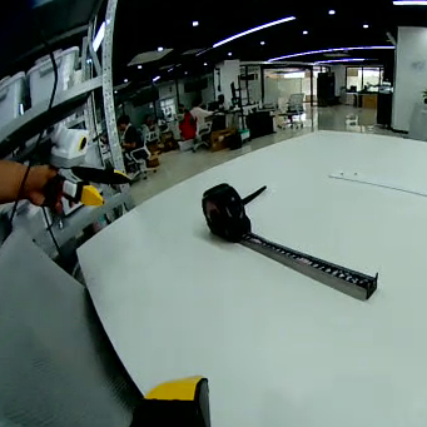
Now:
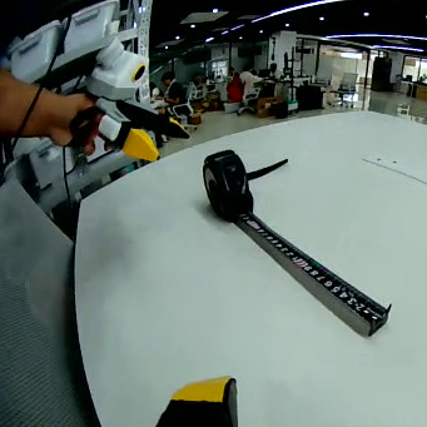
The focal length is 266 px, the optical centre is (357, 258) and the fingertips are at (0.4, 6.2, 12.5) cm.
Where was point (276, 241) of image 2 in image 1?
[278, 249]
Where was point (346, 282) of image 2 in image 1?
[341, 266]
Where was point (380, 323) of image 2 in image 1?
[373, 288]
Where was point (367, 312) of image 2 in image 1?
[362, 282]
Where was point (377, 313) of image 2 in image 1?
[369, 282]
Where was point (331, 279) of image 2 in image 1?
[329, 267]
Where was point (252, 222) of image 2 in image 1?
[254, 239]
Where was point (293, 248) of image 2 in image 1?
[294, 252]
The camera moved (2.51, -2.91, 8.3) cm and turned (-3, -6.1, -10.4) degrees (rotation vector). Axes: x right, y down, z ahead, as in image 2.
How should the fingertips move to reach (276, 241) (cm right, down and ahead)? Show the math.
In image 1: (278, 249)
Lens distortion: small
With the camera's turn undone = (278, 249) rotated by (3, 6.1, 10.4) degrees = (312, 224)
Parallax in x = 312 − 276 = 36 px
Pixels from centre = 312 − 357 = -45 px
Depth = (focal length × move right − pixels from centre × move ahead) / parallax = (266 × 2.51 − (-45) × 8.3) / 36 = (667.66 − (-373.5)) / 36 = 1041.16 / 36 = 28.9 cm
Right of the camera ≈ -9.1 cm
Down from the camera ≈ -1.9 cm
Offset = (right, down, depth) − fingertips = (-9.1, -1.9, 28.9) − (0.4, 6.2, 12.5) = (-9.5, -8.1, 16.4) cm
Is that point where the fingertips would close? no
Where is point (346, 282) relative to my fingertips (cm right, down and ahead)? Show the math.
In image 1: (341, 266)
Lens distortion: small
With the camera's turn undone = (341, 266) rotated by (3, 6.1, 10.4) degrees = (369, 252)
Parallax in y = 252 − 282 = -30 px
Pixels from centre = 252 − 258 = -6 px
Depth = (focal length × move down − pixels from centre × move ahead) / parallax = (266 × (-2.91) − (-6) × 8.3) / (-30) = (-774.06 − (-49.8)) / (-30) = -724.26 / (-30) = 24.1 cm
Right of the camera = (x − centre x) × depth / focal length = (346 − 357) × 24.1 / 266 = -1.0 cm
Down from the camera = (y − centre y) × depth / focal length = (282 − 258) × 24.1 / 266 = 2.2 cm
Offset = (right, down, depth) − fingertips = (-1.0, 2.2, 24.1) − (0.4, 6.2, 12.5) = (-1.4, -4.0, 11.6) cm
Is that point where the fingertips would close? no
